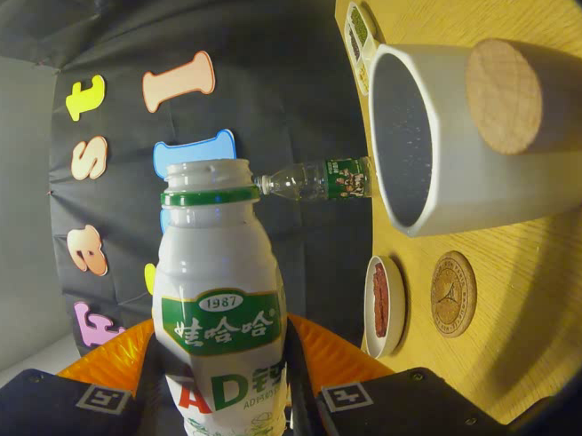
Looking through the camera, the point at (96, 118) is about 0.91 m away.
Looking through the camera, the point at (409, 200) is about 0.12 m away.
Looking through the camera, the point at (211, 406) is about 0.10 m away.
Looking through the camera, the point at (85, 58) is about 0.88 m away.
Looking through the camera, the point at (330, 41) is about 0.70 m away.
